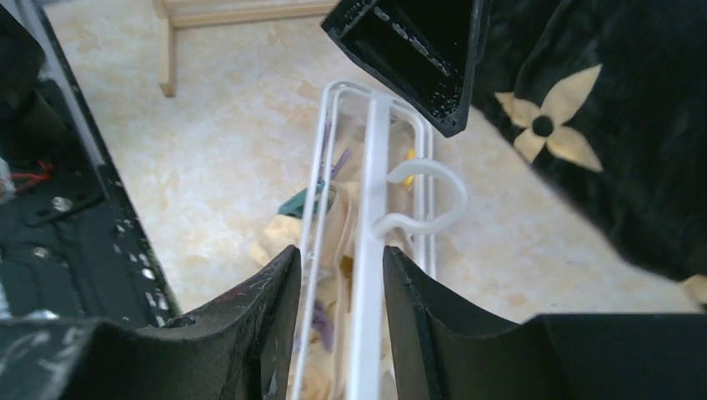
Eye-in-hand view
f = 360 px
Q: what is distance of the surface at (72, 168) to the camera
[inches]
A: 14.8 in
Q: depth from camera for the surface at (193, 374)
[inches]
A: 2.0 in
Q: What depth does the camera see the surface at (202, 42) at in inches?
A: 19.7 in
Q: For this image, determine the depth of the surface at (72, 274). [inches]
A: 12.9 in
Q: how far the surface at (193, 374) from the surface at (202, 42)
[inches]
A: 21.5 in
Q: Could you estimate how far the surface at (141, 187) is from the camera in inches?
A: 15.1 in
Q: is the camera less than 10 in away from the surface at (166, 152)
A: no
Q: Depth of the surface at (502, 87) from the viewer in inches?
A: 16.5 in
